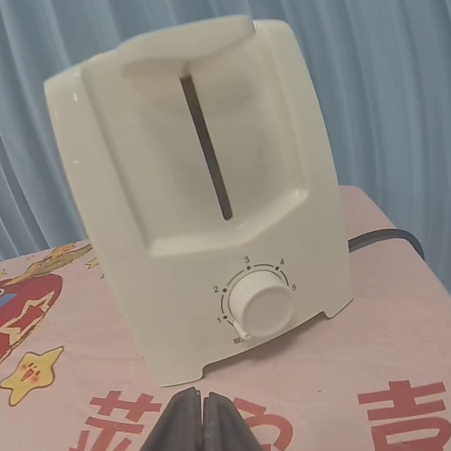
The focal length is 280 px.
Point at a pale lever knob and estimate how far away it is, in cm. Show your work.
Position in the image: (260, 304)
Edge pixels: (236, 322), (286, 284)
Apparent span = √((286 − 236)² + (322 − 284)²) = 63 px
Physical span ≈ 2.8 cm
Distance = focal length × physical span / apparent span = 280 × 2.8 / 63 = 12.4 cm
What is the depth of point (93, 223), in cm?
11.0
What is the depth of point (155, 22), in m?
0.670
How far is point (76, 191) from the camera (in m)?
0.104
